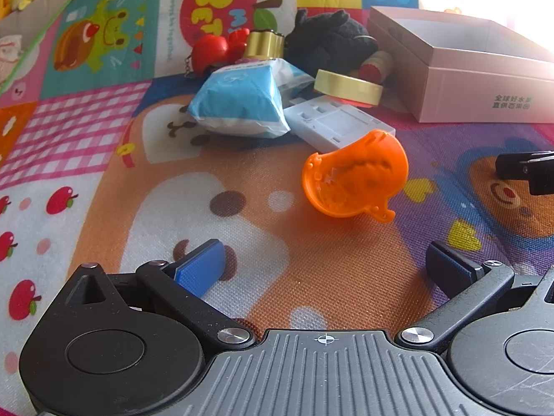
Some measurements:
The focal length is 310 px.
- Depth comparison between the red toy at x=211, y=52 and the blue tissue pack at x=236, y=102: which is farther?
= red toy
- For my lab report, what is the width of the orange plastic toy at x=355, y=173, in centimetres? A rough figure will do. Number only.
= 6
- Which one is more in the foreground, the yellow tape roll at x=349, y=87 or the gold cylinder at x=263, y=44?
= yellow tape roll
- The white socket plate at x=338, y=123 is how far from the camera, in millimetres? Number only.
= 222
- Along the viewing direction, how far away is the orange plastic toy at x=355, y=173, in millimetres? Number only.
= 163
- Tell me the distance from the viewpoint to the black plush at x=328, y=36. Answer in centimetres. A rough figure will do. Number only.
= 27
